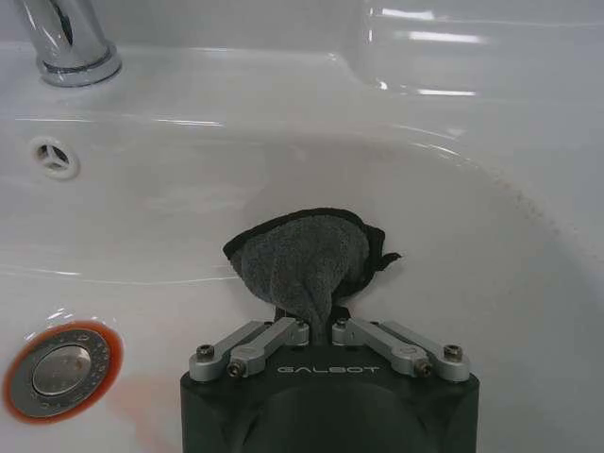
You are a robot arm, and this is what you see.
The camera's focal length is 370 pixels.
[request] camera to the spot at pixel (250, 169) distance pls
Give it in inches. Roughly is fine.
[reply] 9
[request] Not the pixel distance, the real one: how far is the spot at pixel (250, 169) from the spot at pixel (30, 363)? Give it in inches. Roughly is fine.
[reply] 8
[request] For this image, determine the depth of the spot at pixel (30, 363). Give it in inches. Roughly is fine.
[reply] 9
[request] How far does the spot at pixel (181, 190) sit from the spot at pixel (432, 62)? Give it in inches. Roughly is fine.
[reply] 8
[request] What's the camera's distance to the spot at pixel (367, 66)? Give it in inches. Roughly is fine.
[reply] 10
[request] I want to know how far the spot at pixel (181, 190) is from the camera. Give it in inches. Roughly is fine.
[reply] 9
